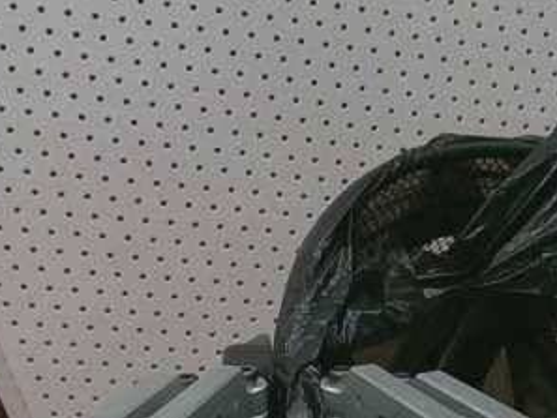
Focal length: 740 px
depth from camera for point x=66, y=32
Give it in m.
~0.513 metres
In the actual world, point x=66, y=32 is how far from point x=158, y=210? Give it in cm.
~14.5 centimetres
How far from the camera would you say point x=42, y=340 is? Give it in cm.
~55.9 centimetres
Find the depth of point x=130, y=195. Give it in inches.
~21.5 inches
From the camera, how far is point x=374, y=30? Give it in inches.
~21.8 inches
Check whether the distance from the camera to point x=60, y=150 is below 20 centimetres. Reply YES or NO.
NO
